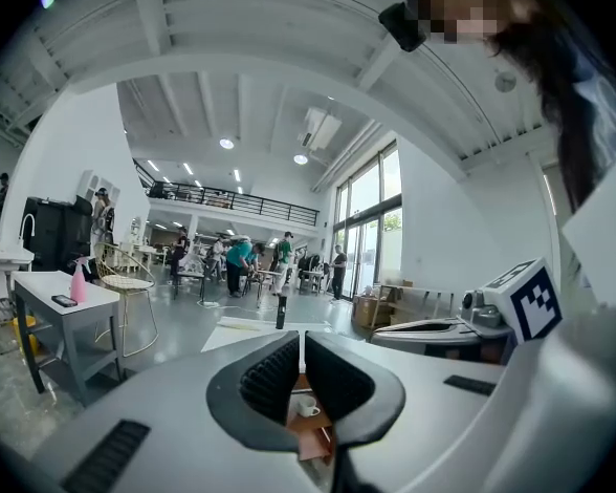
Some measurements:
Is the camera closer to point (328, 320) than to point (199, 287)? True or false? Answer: True.
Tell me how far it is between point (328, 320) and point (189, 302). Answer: The Euclidean distance from point (328, 320) to point (189, 302) measures 228 cm.
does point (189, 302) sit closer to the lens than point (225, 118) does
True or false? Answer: True.
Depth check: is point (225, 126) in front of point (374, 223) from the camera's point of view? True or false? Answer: False.
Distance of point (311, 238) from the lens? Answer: The distance between the lens and point (311, 238) is 637 cm.
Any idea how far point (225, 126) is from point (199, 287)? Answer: The estimated distance from point (199, 287) to point (225, 126) is 598 cm.
